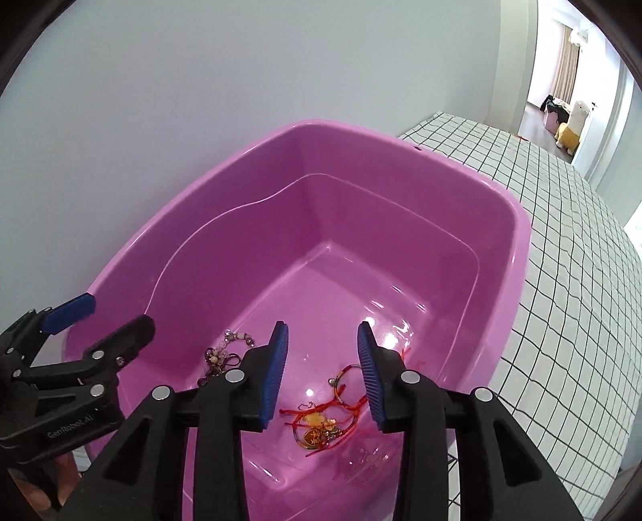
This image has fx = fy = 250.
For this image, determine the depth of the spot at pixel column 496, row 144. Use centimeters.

48.8

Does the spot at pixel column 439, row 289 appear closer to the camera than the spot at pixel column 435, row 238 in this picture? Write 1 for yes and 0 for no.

0

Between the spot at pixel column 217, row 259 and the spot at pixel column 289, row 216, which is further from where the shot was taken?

spot at pixel column 289, row 216

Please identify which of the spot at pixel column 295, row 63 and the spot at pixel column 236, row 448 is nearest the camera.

spot at pixel column 236, row 448

